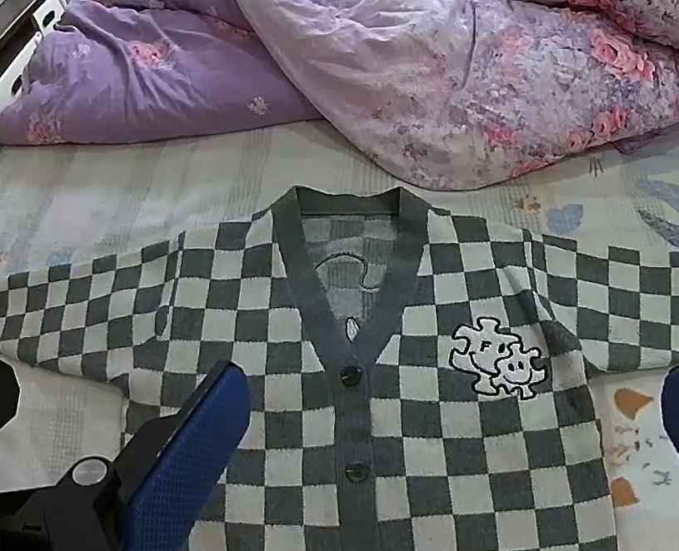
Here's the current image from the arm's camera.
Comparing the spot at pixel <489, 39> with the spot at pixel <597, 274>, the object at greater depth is the spot at pixel <489, 39>.
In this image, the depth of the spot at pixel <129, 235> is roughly 32.7 inches.
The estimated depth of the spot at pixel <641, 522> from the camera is 19.2 inches.
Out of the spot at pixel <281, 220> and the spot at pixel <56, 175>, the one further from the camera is the spot at pixel <56, 175>.
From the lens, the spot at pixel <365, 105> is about 33.2 inches away.
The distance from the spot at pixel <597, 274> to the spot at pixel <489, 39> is 17.9 inches.
